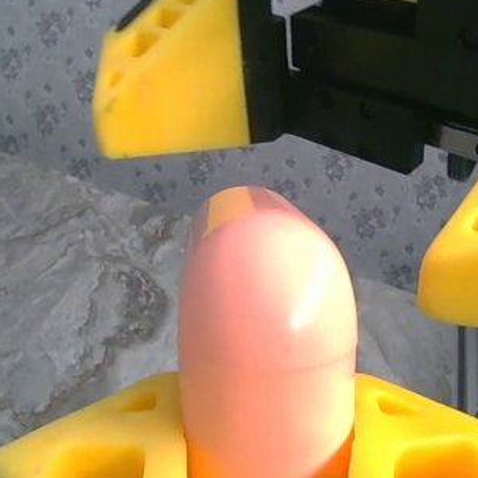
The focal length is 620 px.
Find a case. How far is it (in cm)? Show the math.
Location: (265, 349)
Opposite edges: (179, 373), (355, 373)
Apparent size = 355 - 179 = 176 px
Physical size ≈ 2.0 cm
Depth = focal length · physical size / apparent size = 620 · 2.0 / 176 = 7.0 cm
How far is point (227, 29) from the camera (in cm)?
18.9
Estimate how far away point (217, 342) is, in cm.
6.6
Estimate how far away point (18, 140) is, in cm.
89.8
